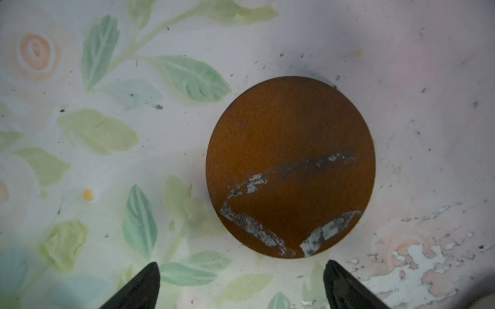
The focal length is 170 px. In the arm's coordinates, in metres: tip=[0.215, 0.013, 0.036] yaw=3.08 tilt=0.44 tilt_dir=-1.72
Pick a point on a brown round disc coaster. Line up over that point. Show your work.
Brown round disc coaster: at (291, 155)
Spot straight below the gripper: (241, 242)
Error right in the image ≈ 0.033 m
Error up in the image ≈ 0.054 m
Image right, in the arm's axes = (cos(yaw), sin(yaw)) = (cos(3.08), sin(3.08)) = (-0.998, 0.062)
Image up, in the arm's axes = (-sin(yaw), cos(yaw)) = (-0.062, -0.998)
Move = error right · image right + error up · image up = 0.033 · (-0.998, 0.062) + 0.054 · (-0.062, -0.998) = (-0.036, -0.052) m
Goal = tip + move = (0.215, 0.013) + (-0.036, -0.052) = (0.179, -0.039) m
Length of the move = √((-0.036)² + (-0.052)²) = 0.063 m
Already lined up (within 0.02 m)? 0.063 ≥ 0.02, so no
